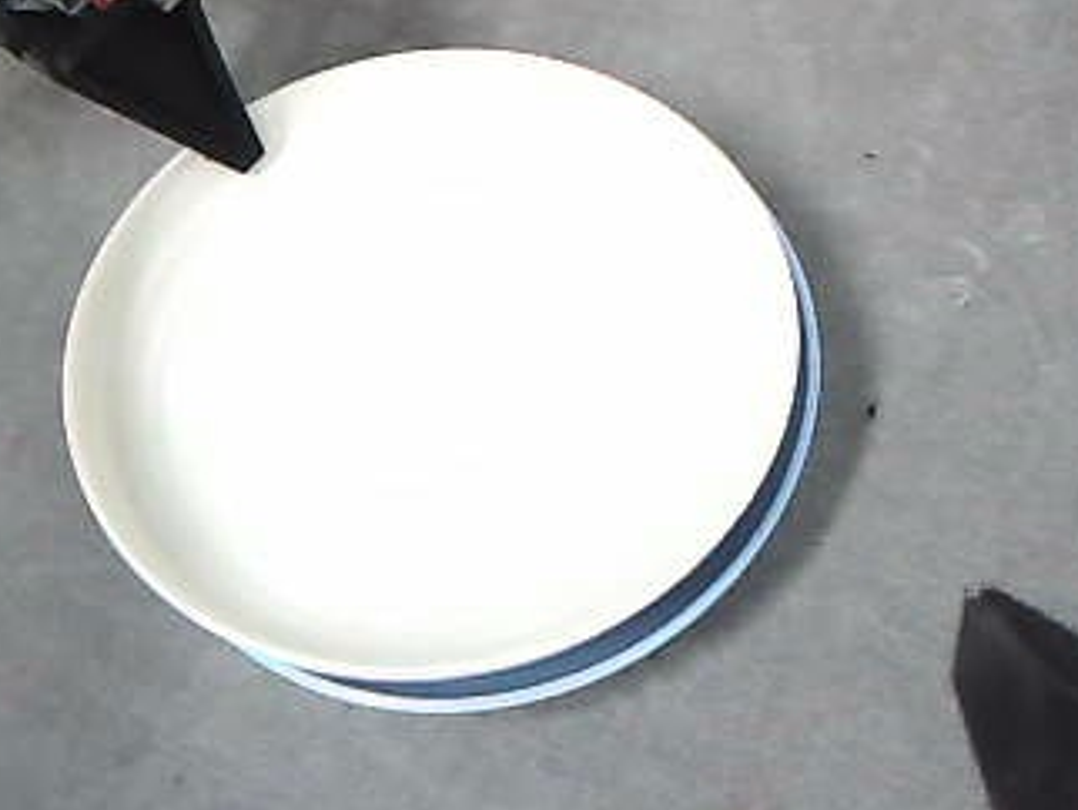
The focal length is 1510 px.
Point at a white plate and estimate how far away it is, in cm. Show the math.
Location: (423, 393)
Endpoints: (75, 455), (787, 277)
Apparent size = √((787 − 75)² + (455 − 277)²) = 734 px
Physical size ≈ 20.6 cm
Distance from the camera = focal length × physical size / apparent size = 1510 × 20.6 / 734 = 42.4 cm
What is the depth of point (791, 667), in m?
0.389
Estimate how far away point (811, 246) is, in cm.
45.1
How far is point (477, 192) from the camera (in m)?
0.470
